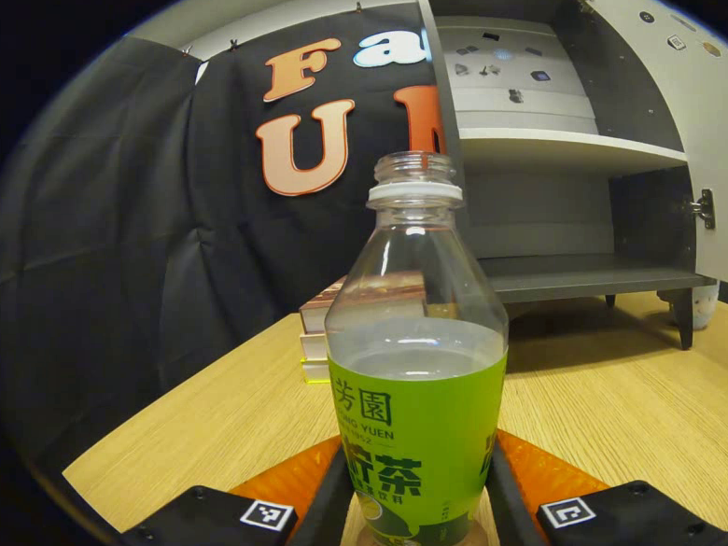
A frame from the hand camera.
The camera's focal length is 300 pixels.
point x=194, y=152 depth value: 83.8 centimetres
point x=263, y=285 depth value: 92.5 centimetres
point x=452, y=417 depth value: 7.6 centimetres
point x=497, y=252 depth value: 52.2 centimetres
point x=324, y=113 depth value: 75.0 centimetres
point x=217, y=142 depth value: 84.8 centimetres
